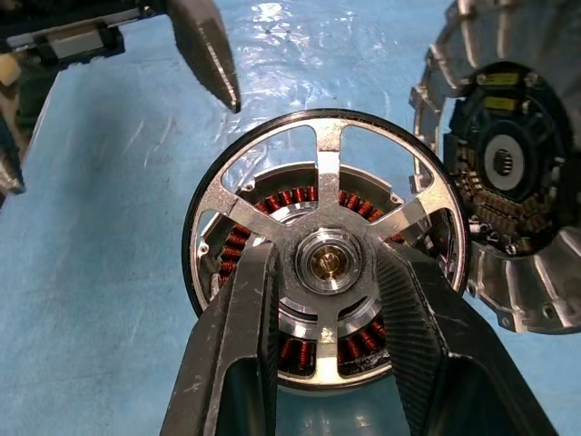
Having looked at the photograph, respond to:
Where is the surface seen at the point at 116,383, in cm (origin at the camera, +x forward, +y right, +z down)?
(14.1, -6.8, 6.6)

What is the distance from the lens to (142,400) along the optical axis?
0.138 metres

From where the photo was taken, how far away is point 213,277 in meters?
0.110

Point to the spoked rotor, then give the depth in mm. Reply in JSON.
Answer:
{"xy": [328, 161], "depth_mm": 95}

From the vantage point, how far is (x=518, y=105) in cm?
9.7

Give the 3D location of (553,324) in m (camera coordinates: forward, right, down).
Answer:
(0.092, 0.069, 0.028)

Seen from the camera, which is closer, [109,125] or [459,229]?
[459,229]

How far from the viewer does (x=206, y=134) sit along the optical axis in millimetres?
228

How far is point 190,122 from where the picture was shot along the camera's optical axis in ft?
0.772

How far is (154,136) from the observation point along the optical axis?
0.227 meters

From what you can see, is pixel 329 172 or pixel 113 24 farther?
pixel 113 24

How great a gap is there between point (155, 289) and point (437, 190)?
12.9 cm

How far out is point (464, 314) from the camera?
6.5 centimetres

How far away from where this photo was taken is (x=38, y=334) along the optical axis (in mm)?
153

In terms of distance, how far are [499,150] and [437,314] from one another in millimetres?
67

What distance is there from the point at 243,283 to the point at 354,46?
27.5 centimetres

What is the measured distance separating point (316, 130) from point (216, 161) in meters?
0.029

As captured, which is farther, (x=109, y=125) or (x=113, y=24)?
(x=109, y=125)
